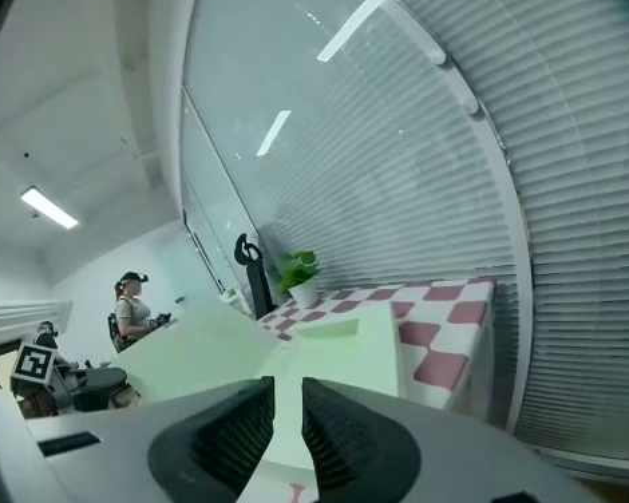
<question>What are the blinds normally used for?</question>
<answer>Blocking light and giving privacy</answer>
<question>How far apart, point to point, are the point at (x=349, y=344) and pixel (x=145, y=368), in metres? Leave out the unit.</question>
<answer>0.419</answer>
<question>Estimate how far from the lens the point at (x=349, y=344) is. Report lengths in metres. Leave out the unit.</question>
<answer>0.388</answer>
<question>Depth ordering question: pixel (x=181, y=289) in front of pixel (x=275, y=349) relative to the camera?</question>
<answer>no</answer>
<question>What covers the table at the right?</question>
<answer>A pink and white checkered cloth</answer>
<question>I need to know: is pixel (x=145, y=368) over 0.19 m from the camera?</question>
<answer>yes</answer>
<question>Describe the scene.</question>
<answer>A gripper with two black ribbed fingers points toward a pale tray-like object with a recess and a table with a pink and white checkered cover. A green plant in a white pot and a black sculpture-like object stand near a glass partition with blinds. On the left, a person in a dark cap stands holding something in a bright white room.</answer>
